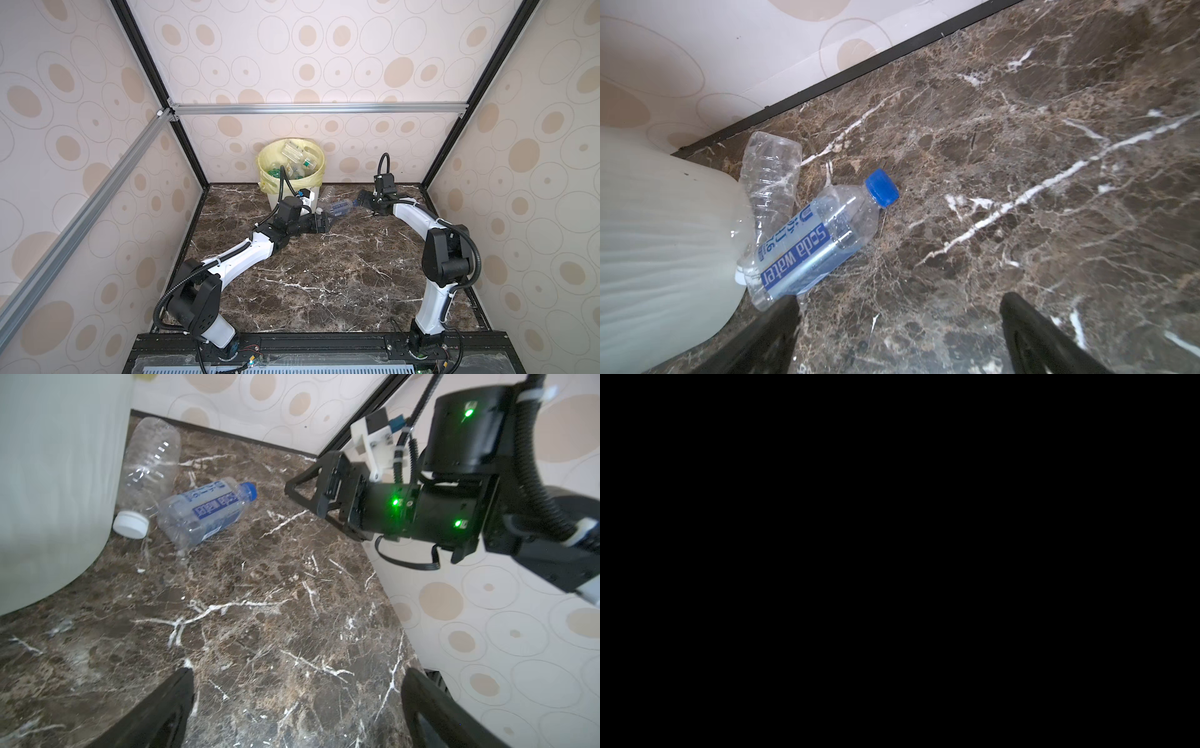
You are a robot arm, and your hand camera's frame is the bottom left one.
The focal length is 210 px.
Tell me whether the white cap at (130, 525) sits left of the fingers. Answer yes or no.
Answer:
Yes
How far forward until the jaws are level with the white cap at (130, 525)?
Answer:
Around 6.9 in forward.
